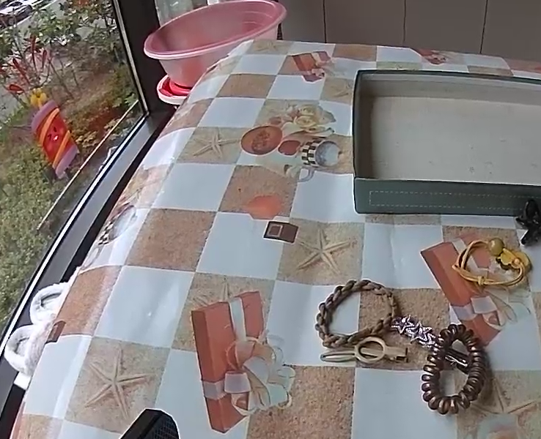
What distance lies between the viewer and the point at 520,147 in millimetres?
408

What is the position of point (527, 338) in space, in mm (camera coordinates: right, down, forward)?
(172, 78, 261)

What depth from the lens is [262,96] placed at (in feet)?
1.75

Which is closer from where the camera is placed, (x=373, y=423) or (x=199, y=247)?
(x=373, y=423)

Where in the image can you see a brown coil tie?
[456,377]

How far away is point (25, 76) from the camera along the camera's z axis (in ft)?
2.86

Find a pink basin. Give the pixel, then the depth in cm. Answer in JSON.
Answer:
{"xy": [214, 33], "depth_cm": 131.7}

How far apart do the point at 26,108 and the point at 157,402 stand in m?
0.87

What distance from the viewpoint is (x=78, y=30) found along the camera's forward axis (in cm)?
102.1

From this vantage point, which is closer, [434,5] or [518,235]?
[518,235]

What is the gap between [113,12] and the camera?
115.1cm

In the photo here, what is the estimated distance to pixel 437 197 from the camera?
345mm

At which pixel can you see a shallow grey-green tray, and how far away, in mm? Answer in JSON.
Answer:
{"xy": [507, 206], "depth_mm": 337}

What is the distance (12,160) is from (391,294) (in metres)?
0.89

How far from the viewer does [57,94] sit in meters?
0.99

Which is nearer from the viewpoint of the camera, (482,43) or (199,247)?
(199,247)

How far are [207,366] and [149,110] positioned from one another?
1.24 meters

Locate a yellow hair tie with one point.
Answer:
[489,260]

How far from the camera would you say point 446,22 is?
1.44m

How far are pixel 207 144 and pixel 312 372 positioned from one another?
10.85 inches

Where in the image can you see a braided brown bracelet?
(357, 311)

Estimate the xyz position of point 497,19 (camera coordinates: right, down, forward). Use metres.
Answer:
(0.760, -0.753, 1.365)
